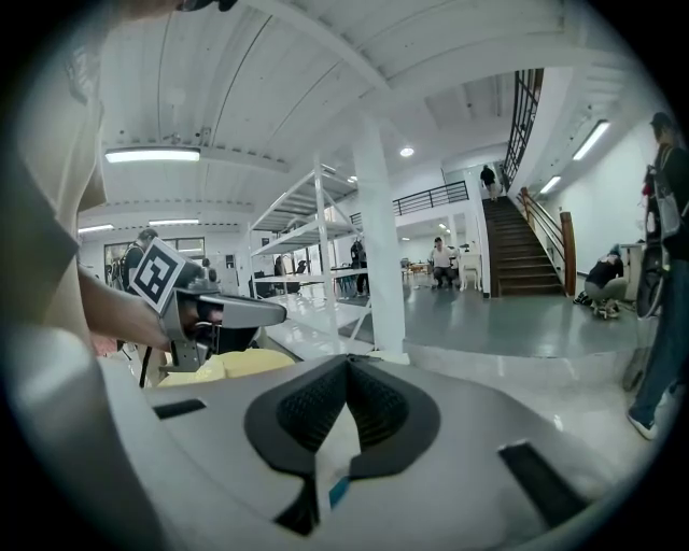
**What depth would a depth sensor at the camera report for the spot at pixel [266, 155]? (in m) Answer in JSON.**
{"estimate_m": 2.12}

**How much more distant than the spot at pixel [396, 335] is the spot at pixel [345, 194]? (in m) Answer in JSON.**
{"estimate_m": 0.27}

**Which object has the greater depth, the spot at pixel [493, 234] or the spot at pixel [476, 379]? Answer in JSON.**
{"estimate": "spot at pixel [493, 234]"}

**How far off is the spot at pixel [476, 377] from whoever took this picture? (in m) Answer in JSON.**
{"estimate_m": 1.03}

